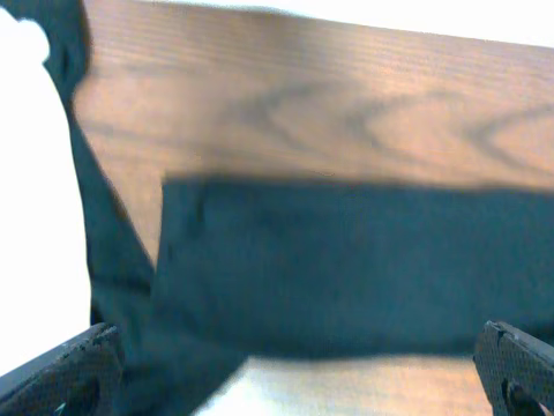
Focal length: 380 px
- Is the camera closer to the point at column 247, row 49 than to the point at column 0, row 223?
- Nope
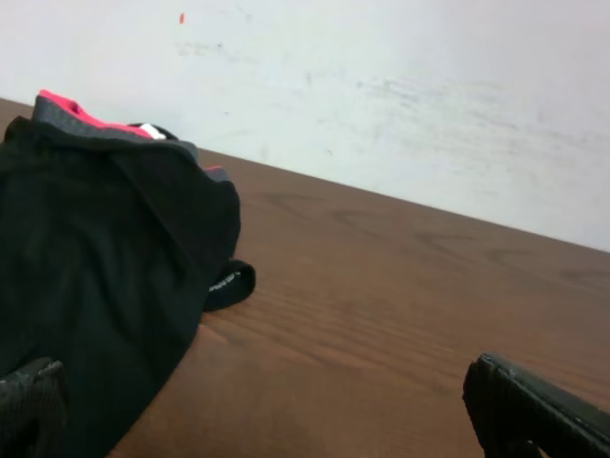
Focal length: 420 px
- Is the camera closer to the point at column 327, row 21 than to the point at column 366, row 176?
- Yep
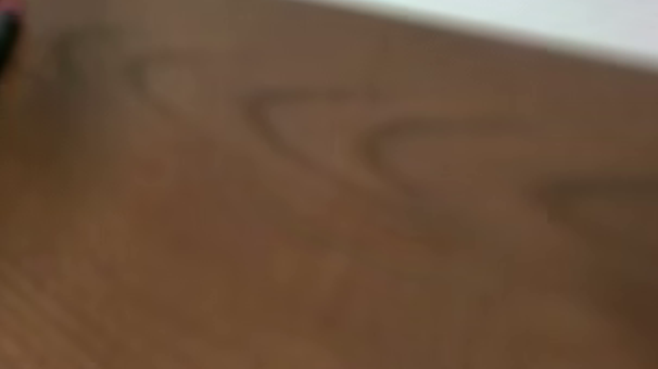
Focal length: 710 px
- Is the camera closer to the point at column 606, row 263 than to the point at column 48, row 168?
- Yep
